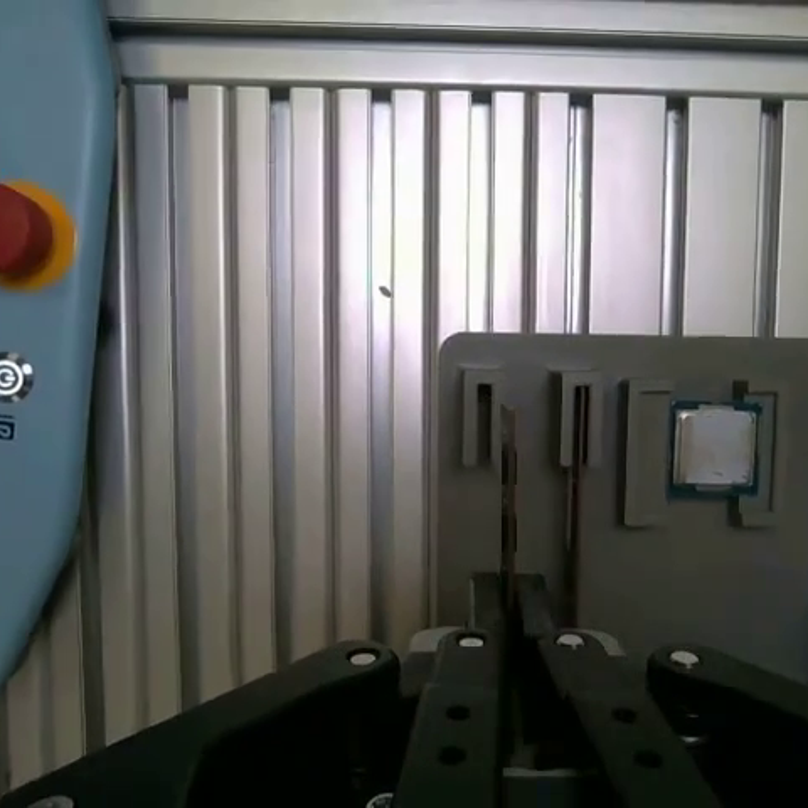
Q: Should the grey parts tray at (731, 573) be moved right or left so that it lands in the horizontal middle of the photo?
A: left
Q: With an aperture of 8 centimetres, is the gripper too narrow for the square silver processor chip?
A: no
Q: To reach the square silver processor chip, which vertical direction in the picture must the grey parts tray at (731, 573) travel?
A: up
